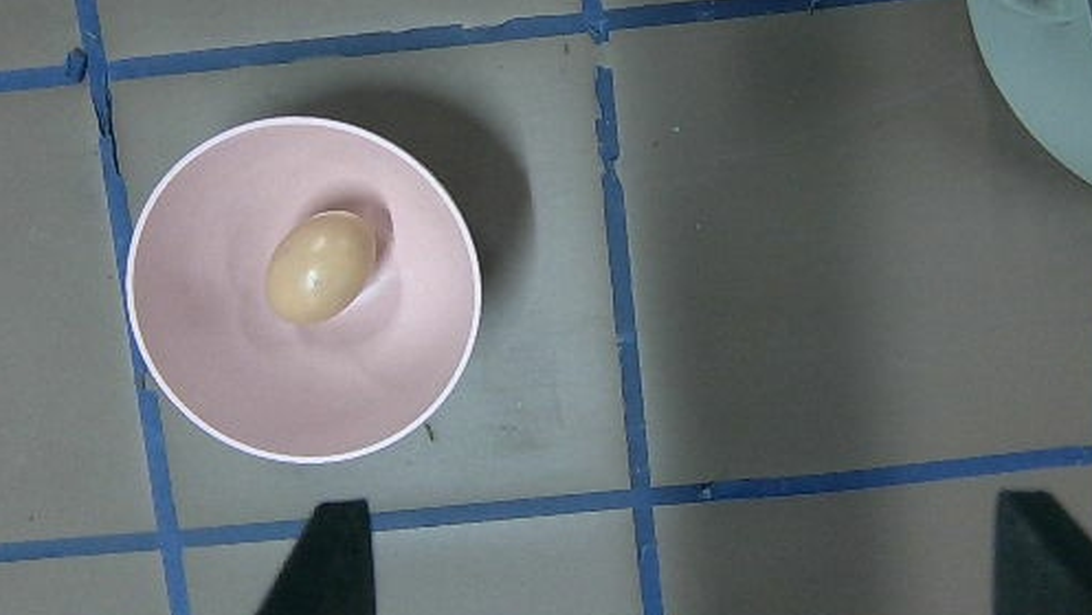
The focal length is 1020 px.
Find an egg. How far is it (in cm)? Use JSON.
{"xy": [324, 260], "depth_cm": 45.9}
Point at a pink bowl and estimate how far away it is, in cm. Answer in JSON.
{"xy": [330, 392], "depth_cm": 46.7}
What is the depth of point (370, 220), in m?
0.483
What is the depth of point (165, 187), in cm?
42.1
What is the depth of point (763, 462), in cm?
50.6
